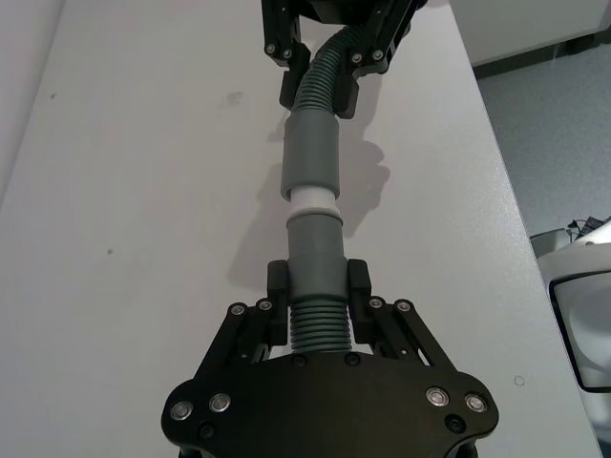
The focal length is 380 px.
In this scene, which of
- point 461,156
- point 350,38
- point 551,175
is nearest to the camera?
point 350,38

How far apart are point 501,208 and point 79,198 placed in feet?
1.22

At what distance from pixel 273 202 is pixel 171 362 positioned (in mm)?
143

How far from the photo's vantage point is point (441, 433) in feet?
0.33

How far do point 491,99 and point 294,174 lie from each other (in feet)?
5.00

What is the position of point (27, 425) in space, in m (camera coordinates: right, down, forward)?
(-0.190, 0.133, 0.255)

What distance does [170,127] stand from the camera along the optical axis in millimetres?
392

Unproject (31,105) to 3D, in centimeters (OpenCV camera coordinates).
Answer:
(-36.2, -16.6, 49.2)

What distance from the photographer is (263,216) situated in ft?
1.01

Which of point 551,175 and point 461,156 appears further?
point 551,175

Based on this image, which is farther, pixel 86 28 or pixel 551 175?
pixel 551 175

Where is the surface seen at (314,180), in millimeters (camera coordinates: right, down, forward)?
(5, -24, 180)

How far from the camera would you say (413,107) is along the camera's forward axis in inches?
12.98

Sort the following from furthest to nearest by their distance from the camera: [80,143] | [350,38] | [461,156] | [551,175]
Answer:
[551,175], [80,143], [461,156], [350,38]

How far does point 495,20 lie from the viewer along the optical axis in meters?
1.28

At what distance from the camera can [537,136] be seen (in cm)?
130.2

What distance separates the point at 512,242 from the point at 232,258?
20.0 cm

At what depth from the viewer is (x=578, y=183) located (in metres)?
1.18

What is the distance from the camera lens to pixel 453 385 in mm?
114

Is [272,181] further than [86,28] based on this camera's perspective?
No

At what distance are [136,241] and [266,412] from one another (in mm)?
255

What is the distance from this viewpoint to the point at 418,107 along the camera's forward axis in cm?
32.9

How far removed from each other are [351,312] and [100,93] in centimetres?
44.9
